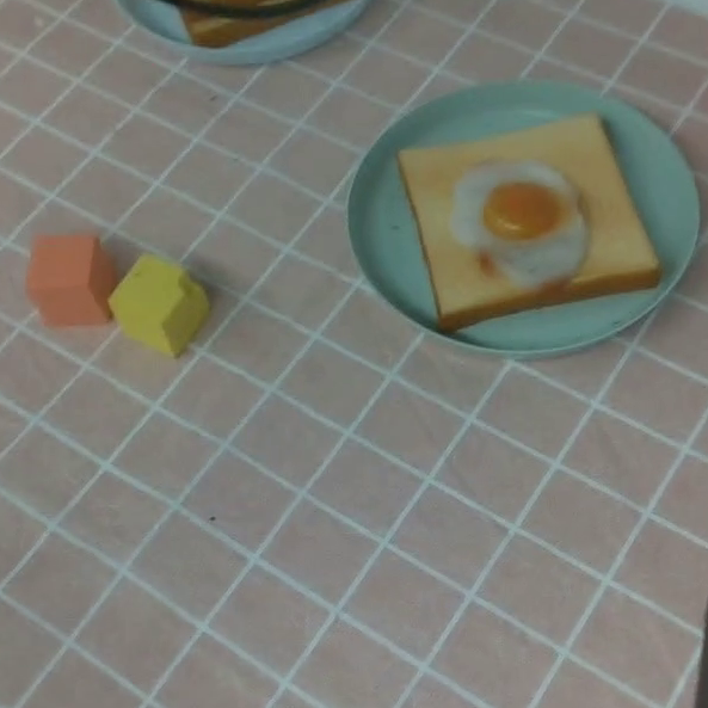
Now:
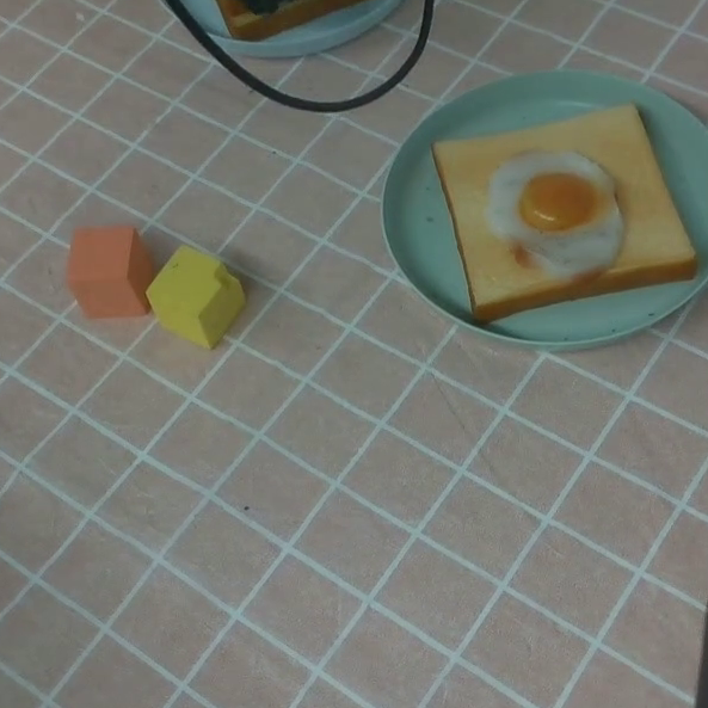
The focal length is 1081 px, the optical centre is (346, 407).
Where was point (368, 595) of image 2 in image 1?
[336, 605]
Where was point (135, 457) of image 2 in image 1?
[98, 467]
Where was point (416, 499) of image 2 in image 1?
[383, 509]
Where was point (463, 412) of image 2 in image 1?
[430, 421]
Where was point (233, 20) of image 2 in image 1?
[194, 27]
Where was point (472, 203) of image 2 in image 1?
[437, 211]
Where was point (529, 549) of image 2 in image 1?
[497, 558]
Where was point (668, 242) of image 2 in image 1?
[631, 251]
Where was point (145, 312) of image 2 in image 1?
[107, 320]
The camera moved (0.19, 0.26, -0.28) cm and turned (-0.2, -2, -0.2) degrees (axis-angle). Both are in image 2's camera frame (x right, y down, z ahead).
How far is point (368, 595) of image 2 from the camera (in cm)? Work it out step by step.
Same point in image 1: (336, 605)
Lens distortion: small
Corrected for the turn = (336, 605) rotated by (0.2, 2, 0.2) degrees = (373, 601)
Disparity in y = 601 − 595 = 6 px, too small to triangulate
Depth by eye ≈ 50.5 cm
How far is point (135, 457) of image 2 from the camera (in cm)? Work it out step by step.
Same point in image 1: (98, 467)
Lens distortion: small
Corrected for the turn = (98, 467) rotated by (0.2, 2, 0.2) degrees = (137, 462)
Disparity in y = 462 − 457 = 5 px, too small to triangulate
Depth by eye ≈ 55.6 cm
